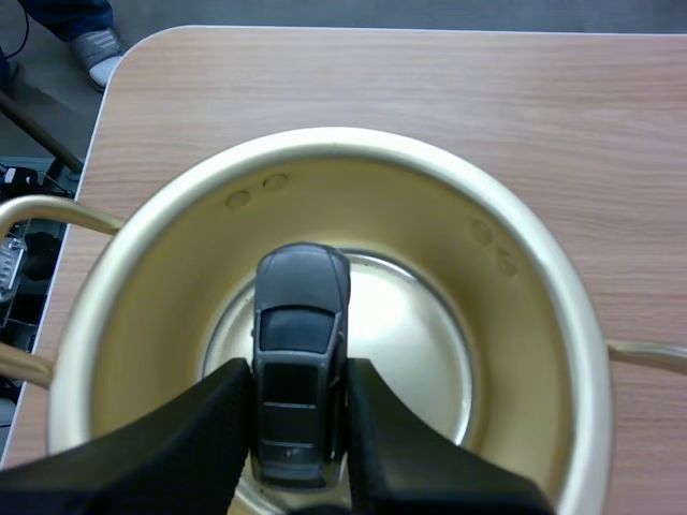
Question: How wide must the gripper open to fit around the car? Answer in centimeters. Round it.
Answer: 2 centimeters.

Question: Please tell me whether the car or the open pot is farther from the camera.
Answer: The open pot.

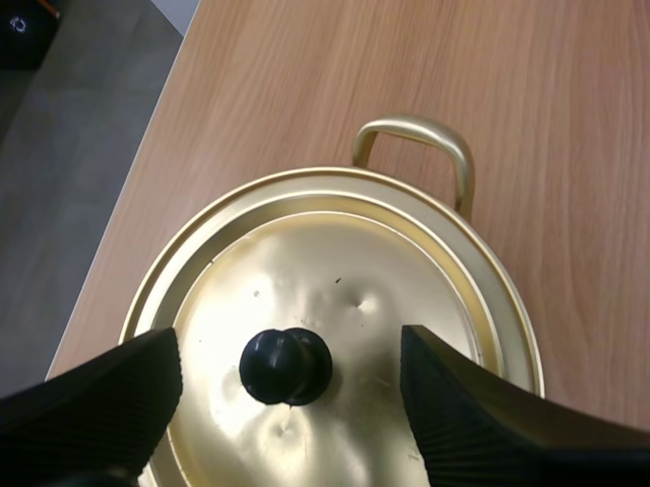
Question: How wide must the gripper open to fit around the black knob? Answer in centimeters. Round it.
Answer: 2 centimeters.

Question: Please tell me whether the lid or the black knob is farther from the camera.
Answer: The lid.

